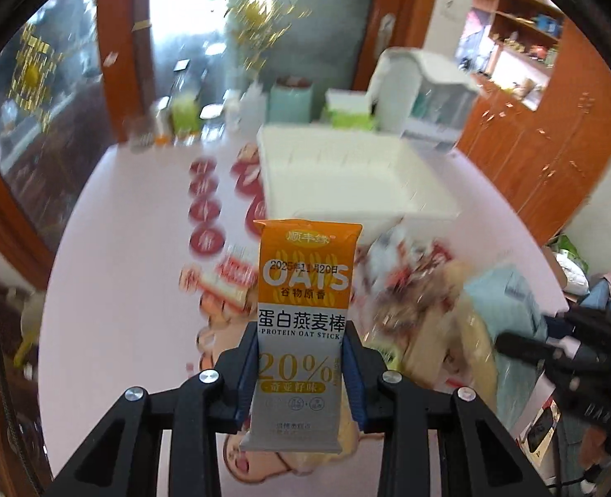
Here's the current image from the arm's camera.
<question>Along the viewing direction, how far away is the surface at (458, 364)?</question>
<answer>about 28.8 cm</answer>
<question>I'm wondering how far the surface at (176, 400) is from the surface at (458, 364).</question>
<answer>about 36.4 cm</answer>
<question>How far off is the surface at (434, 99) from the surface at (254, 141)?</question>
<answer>about 48.1 cm</answer>
